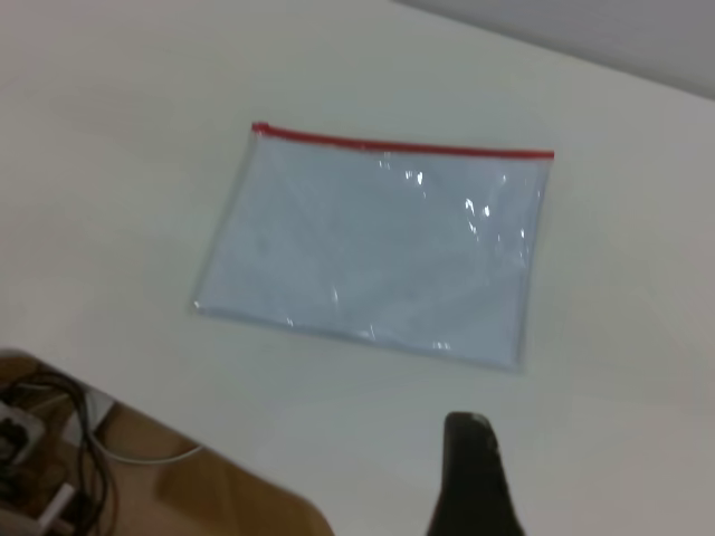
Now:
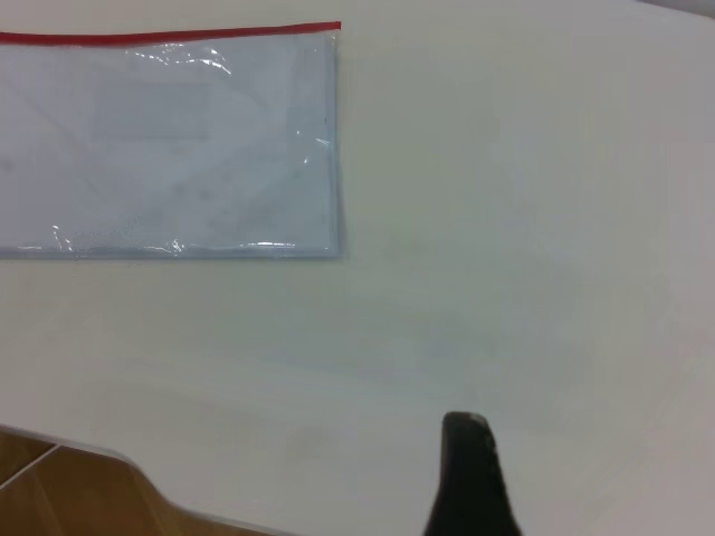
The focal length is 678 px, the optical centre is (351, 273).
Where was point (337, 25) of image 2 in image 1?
[551, 154]
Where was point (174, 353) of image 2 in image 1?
[365, 425]
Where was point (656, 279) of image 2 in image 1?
out of view
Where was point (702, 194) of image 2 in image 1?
out of view
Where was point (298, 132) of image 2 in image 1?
[498, 251]
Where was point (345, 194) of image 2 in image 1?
[529, 316]
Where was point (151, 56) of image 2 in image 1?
[389, 164]
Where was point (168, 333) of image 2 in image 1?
[363, 407]
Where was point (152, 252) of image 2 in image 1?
[361, 336]
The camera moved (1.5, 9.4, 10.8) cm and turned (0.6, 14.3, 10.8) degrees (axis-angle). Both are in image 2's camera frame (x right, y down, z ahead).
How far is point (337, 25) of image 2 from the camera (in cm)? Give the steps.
In image 1: (551, 154)
Lens distortion: small
With the camera's turn undone = (551, 154) rotated by (-0.6, -14.3, -10.8) degrees = (353, 147)
Disparity in y = 147 − 25 = 122 px
Pixels from centre = 147 − 273 = -126 px
Depth = (focal length × move down − pixels from centre × move ahead) / disparity = (678 × 9.4 − (-126) × 10.8) / 122 = (6373.2 − (-1360.8)) / 122 = 7734 / 122 = 63.4 cm
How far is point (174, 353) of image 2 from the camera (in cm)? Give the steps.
In image 1: (365, 425)
Lens distortion: small
With the camera's turn undone = (365, 425) rotated by (-0.6, -14.3, -10.8) degrees = (224, 447)
Disparity in y = 447 − 353 = 94 px
Pixels from centre = 447 − 273 = 174 px
Depth = (focal length × move down − pixels from centre × move ahead) / disparity = (678 × 9.4 − 174 × 10.8) / 94 = (6373.2 − 1879.2) / 94 = 4494 / 94 = 47.8 cm
